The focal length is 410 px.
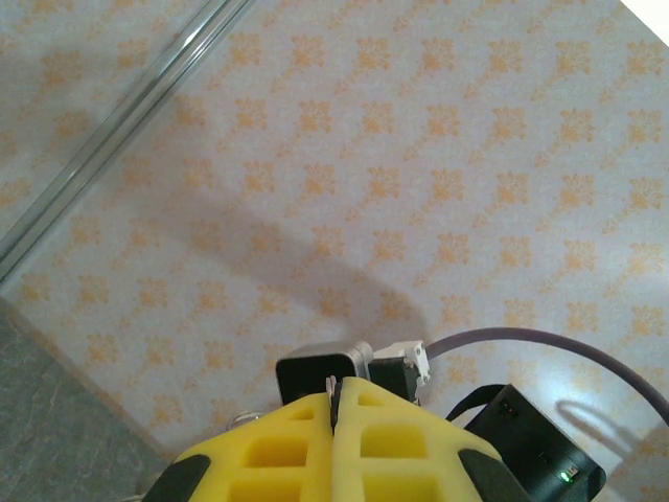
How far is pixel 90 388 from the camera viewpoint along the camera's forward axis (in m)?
0.642

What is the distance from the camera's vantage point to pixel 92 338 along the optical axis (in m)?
0.651

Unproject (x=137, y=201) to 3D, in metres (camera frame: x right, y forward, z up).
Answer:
(-0.296, 0.630, 0.078)

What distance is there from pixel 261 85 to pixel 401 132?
22.0 cm

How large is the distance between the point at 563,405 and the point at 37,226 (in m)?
0.853

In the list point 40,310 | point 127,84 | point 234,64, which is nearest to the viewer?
point 127,84

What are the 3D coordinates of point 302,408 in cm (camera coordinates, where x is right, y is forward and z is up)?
(-0.5, 7.9, -3.0)

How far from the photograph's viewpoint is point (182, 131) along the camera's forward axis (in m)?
0.619

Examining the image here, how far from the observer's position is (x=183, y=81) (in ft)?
2.002

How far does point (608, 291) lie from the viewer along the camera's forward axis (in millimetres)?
613

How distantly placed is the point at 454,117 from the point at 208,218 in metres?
0.397

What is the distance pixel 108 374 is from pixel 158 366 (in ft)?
0.277

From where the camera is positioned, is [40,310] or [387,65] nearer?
[387,65]

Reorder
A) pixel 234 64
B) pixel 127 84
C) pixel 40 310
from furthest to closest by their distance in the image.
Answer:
pixel 40 310 > pixel 234 64 > pixel 127 84

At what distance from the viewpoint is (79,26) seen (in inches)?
17.56

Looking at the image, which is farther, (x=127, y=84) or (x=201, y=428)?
(x=201, y=428)

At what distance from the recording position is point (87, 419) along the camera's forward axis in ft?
1.853

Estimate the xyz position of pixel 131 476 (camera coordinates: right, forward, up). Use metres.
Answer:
(-0.266, 0.546, -0.301)

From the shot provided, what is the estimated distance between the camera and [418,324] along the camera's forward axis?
2.068ft

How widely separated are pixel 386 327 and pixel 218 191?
1.081 ft

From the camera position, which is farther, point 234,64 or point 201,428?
point 201,428

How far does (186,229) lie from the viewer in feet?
2.072

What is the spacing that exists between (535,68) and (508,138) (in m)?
0.106
